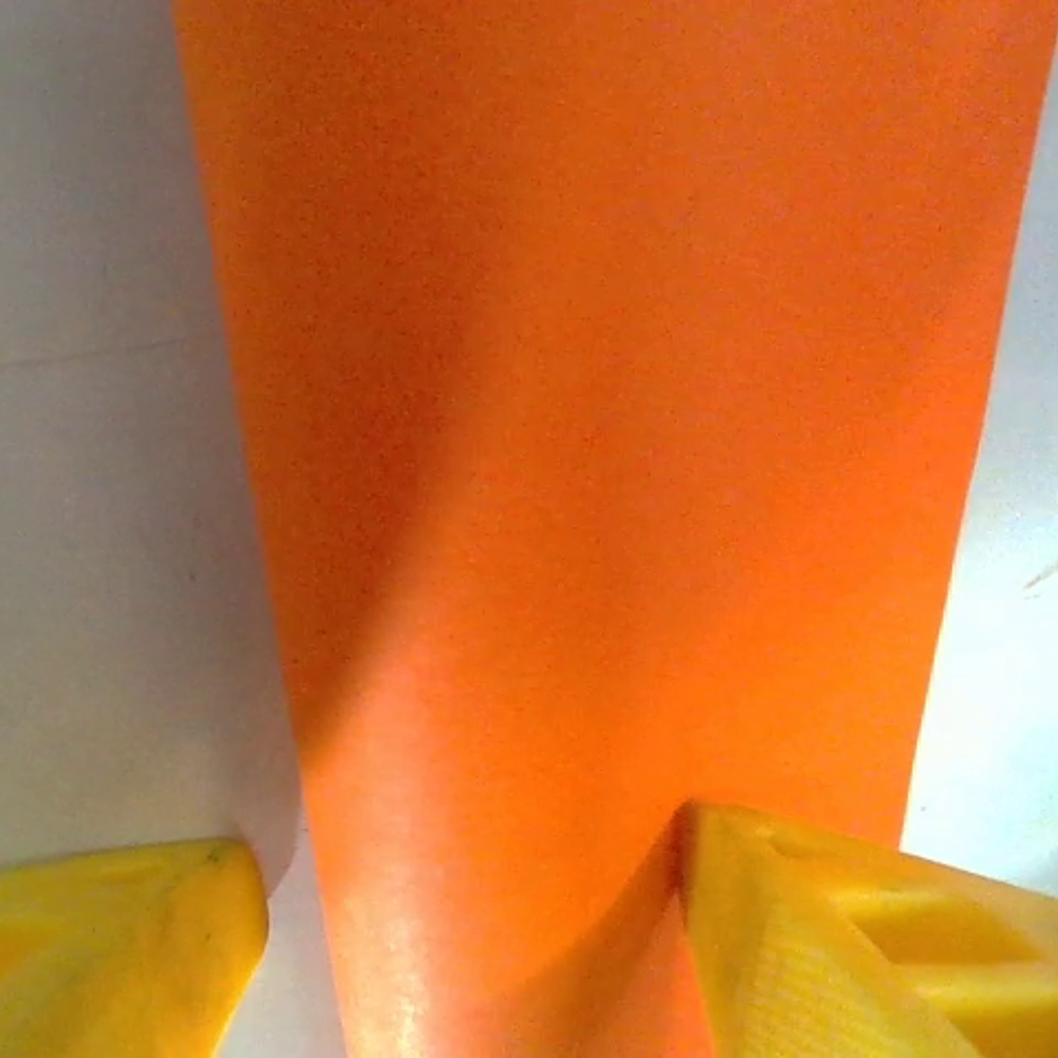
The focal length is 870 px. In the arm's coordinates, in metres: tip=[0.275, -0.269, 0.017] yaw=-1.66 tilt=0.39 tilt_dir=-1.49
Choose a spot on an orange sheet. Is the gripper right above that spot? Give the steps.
Orange sheet: at (616, 292)
Going straight down, the gripper lands at: (438, 850)
Error right in the image ≈ 0.017 m
Error up in the image ≈ 0.058 m
Image right, in the arm's axes = (cos(yaw), sin(yaw)) = (cos(-1.66), sin(-1.66)) = (-0.089, -0.996)
Image up, in the arm's axes = (-sin(yaw), cos(yaw)) = (0.996, -0.089)
Move = error right × image right + error up × image up = 0.017 × (-0.089, -0.996) + 0.058 × (0.996, -0.089) = (0.056, -0.022) m
New position = tip + move = (0.275, -0.269) + (0.056, -0.022) = (0.331, -0.291) m
Distance to move = √(0.056² + (-0.022)²) = 0.060 m
Lined up (within 0.02 m)? 0.060 ≥ 0.02, so no
